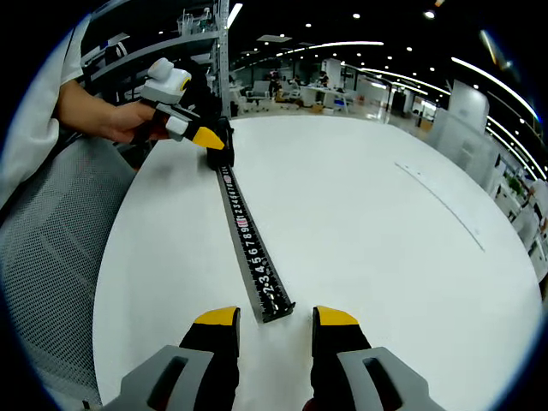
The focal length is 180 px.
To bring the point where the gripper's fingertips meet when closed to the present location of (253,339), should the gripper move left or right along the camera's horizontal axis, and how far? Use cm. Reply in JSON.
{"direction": "left", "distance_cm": 2.1}

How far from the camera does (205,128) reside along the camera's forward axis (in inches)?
9.16

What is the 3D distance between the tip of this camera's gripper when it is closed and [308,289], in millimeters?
30

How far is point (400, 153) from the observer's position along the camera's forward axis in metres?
0.390

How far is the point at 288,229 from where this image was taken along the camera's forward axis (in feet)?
0.632

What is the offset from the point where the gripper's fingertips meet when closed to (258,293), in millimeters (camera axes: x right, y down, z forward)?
(-18, -3, 6)

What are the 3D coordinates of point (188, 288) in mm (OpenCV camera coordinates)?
(-77, 64, 138)

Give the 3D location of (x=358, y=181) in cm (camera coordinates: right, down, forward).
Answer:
(13.1, -5.6, 26.5)

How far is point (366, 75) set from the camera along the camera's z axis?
369.9cm

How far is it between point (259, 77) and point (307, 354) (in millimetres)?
5920

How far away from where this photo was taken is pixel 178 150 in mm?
389

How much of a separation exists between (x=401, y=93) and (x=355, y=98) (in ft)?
5.188

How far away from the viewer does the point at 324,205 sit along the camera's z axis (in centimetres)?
22.1

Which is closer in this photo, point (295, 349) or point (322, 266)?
point (295, 349)

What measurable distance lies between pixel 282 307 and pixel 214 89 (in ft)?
4.377

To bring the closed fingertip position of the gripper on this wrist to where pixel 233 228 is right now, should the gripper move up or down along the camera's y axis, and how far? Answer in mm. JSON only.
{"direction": "up", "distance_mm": 50}

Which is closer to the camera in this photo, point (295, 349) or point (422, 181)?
point (295, 349)

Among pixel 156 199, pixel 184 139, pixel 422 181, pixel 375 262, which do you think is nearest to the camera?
pixel 375 262

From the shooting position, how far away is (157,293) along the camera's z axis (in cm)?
13.0

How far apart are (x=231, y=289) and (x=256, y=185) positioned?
0.525 feet

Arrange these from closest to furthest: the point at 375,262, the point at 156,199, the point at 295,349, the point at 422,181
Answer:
the point at 295,349
the point at 375,262
the point at 156,199
the point at 422,181

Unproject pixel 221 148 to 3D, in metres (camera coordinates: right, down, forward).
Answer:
(-0.088, -0.109, 0.266)

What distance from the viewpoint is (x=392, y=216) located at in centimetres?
21.1

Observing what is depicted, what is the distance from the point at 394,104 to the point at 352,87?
4.625 ft

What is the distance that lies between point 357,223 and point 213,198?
191mm

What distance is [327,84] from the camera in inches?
166.21

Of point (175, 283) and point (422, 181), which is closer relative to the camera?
point (175, 283)
